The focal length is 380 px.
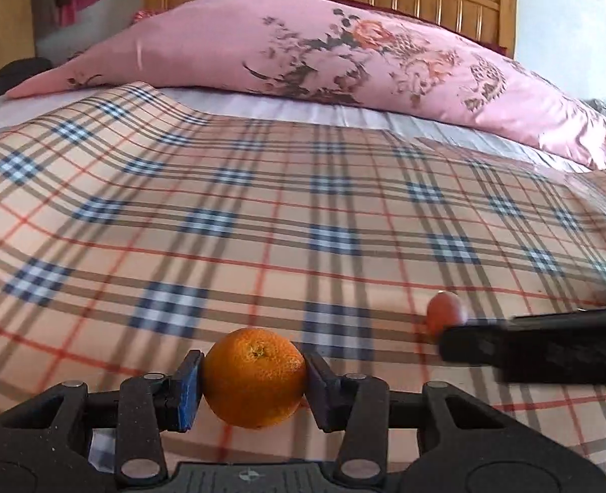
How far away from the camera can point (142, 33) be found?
0.64 m

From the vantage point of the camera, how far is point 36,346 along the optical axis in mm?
165

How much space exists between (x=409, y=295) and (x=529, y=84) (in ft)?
2.90

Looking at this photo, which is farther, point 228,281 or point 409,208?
point 409,208

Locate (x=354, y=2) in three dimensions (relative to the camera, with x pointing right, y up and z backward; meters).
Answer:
(0.289, 1.179, -1.534)

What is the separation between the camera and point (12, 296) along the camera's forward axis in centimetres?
18.7

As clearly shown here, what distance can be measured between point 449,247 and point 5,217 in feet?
1.18

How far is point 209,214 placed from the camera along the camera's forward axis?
304 mm

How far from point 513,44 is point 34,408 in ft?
7.36

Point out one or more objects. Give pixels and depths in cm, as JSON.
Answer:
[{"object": "pink pillow", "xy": [324, 50], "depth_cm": 66.2}, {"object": "reddish small fruit", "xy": [443, 311], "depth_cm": 20.9}, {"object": "plaid cloth", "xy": [223, 212], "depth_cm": 30.9}]

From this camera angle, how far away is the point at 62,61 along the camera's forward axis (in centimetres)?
170.4

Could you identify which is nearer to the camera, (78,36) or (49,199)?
(49,199)

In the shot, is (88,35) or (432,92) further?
(88,35)

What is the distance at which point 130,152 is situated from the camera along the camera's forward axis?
15.26 inches

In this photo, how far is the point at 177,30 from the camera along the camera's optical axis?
640 millimetres

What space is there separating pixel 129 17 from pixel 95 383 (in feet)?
7.12

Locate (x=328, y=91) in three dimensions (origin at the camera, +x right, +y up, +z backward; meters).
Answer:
(0.055, 0.299, -0.687)

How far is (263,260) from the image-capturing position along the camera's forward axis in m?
0.26
